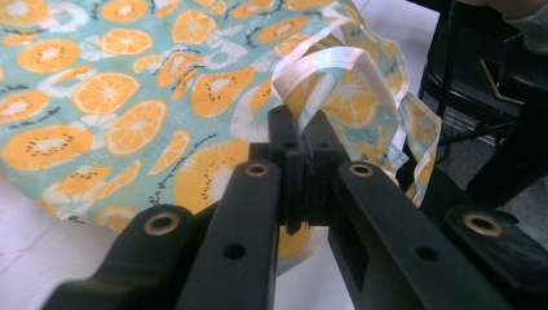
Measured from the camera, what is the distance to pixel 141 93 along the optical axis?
0.753 ft

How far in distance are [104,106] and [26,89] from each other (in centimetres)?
6.1

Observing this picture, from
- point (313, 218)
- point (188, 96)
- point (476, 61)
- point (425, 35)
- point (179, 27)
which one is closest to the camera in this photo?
point (313, 218)

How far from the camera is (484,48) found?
900 millimetres

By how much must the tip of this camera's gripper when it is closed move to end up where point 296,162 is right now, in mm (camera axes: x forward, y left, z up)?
(-18, -2, -7)

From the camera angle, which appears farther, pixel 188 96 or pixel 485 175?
pixel 485 175

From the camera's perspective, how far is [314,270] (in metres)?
0.19

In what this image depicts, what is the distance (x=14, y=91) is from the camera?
0.21m

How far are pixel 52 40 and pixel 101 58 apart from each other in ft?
0.16

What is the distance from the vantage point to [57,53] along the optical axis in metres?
0.24

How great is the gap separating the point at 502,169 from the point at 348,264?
1.581 feet

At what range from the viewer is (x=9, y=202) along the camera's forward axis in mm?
183

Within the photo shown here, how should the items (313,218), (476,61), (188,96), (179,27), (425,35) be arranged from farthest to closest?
(476,61)
(425,35)
(179,27)
(188,96)
(313,218)

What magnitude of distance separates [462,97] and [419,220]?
0.85 meters

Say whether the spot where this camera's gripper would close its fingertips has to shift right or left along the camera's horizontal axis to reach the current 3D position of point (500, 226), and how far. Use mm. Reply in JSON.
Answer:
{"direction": "right", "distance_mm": 46}

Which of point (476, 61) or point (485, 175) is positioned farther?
point (476, 61)

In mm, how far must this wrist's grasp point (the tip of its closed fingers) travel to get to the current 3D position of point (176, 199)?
90

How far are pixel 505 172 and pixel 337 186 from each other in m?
0.48

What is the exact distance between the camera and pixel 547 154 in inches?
14.55

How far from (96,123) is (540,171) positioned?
544 mm

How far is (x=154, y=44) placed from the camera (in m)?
0.27

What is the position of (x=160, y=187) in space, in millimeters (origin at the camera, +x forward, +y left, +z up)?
(171, 69, -20)

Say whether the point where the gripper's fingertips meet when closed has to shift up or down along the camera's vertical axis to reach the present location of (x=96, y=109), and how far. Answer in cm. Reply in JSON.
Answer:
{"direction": "up", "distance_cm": 3.1}

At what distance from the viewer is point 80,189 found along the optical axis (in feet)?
0.56

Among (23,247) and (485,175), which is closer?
(23,247)

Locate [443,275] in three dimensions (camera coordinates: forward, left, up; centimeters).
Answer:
(4.9, -3.0, -2.1)

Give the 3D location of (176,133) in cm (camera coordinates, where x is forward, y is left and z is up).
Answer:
(20.2, 7.0, 1.6)
